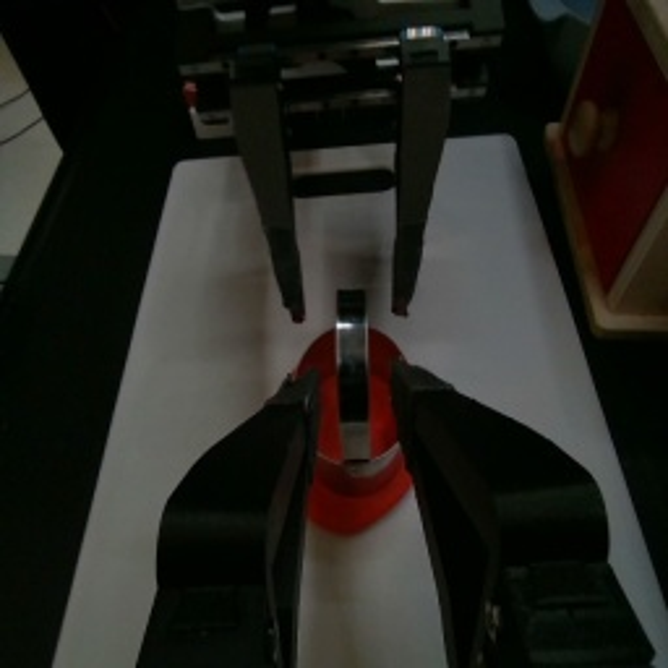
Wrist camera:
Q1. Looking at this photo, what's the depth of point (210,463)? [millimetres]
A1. 85 millimetres

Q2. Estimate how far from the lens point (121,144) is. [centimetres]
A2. 35.4 centimetres

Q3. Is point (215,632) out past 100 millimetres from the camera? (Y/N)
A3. N

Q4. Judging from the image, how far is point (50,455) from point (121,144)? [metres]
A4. 0.218 metres

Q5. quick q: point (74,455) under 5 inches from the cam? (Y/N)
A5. N

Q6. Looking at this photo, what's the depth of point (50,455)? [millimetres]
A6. 229 millimetres

